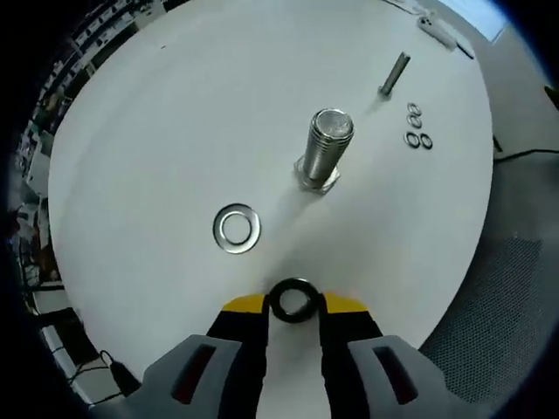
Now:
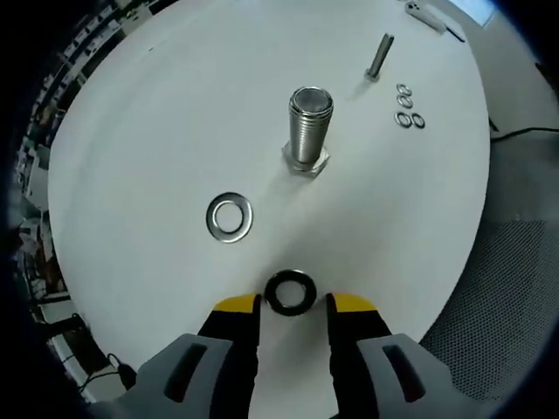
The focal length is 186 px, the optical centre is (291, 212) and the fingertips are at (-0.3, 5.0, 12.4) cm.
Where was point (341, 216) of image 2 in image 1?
[347, 232]
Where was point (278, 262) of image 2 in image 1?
[283, 272]
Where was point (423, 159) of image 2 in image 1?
[428, 179]
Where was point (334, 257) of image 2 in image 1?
[338, 268]
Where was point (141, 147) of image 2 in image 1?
[148, 150]
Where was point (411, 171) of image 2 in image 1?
[416, 191]
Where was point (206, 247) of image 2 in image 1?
[211, 256]
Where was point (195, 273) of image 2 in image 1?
[198, 280]
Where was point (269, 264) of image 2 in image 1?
[274, 274]
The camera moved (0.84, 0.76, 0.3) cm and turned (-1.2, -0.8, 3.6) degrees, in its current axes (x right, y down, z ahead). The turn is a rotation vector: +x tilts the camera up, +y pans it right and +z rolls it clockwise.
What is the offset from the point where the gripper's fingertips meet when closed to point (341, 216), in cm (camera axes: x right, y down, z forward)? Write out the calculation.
Match in image 1: (347, 232)
Lens distortion: small
Corrected for the turn = (347, 232) rotated by (1.2, 0.8, -3.6) degrees = (351, 225)
Parallax in x = 351 - 341 = 10 px
Pixels from centre = 351 - 291 = 60 px
Depth = (focal length * move right - pixels from centre * move ahead) / parallax = (186 * 0.84 - 60 * 0.3) / 10 = (156.24 - 18) / 10 = 138.24 / 10 = 13.8 cm
Right of the camera ≈ 3.9 cm
Down from the camera ≈ 0.3 cm
Offset = (right, down, depth) - fingertips = (3.9, 0.3, 13.8) - (-0.3, 5.0, 12.4) = (4.2, -4.7, 1.4) cm
If I closed now, would that point be between the fingertips? no
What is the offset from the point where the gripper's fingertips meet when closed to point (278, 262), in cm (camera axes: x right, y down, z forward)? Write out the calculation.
Match in image 1: (283, 272)
Lens distortion: too large to triangulate
Estimated depth ≈ 13.0 cm
Right of the camera = (x - centre x) * depth / focal length = (278 - 291) * 13.0 / 186 = -0.9 cm
Down from the camera = (y - centre y) * depth / focal length = (262 - 212) * 13.0 / 186 = 3.5 cm
Offset = (right, down, depth) - fingertips = (-0.9, 3.5, 13.0) - (-0.3, 5.0, 12.4) = (-0.6, -1.5, 0.6) cm
If I closed now, would that point be between the fingertips? maybe
